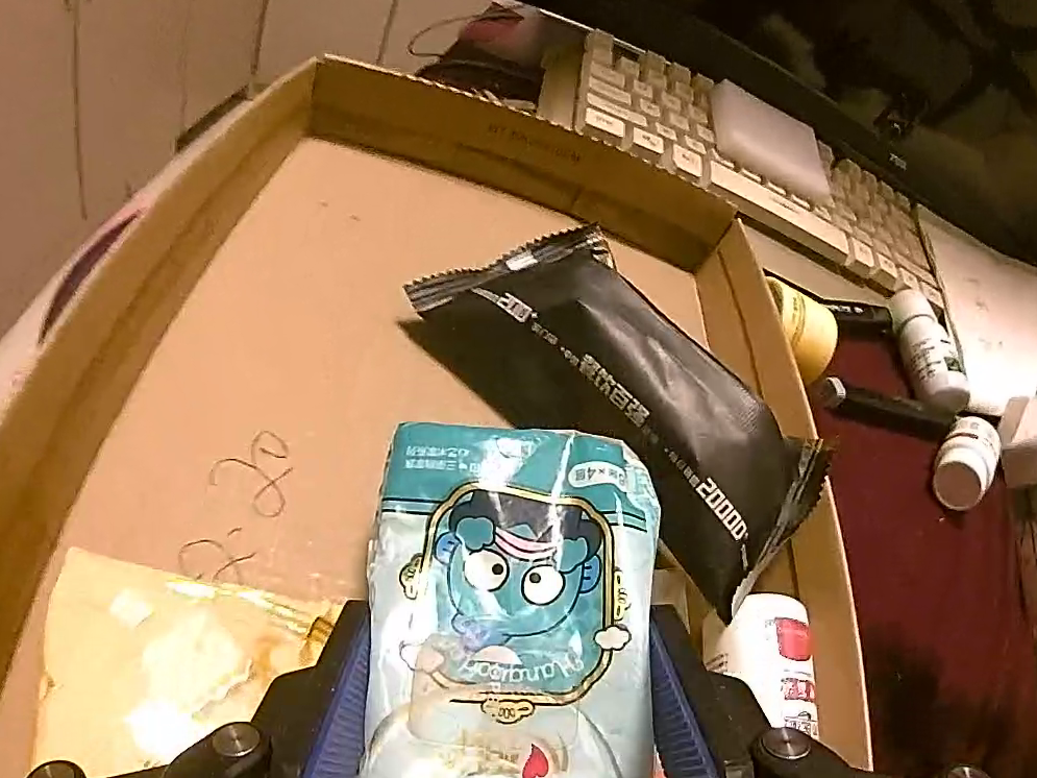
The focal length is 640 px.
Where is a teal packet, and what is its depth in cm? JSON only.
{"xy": [512, 627], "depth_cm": 10.8}
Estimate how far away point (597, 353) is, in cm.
16.8
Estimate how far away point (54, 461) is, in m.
0.12
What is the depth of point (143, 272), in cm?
14.8
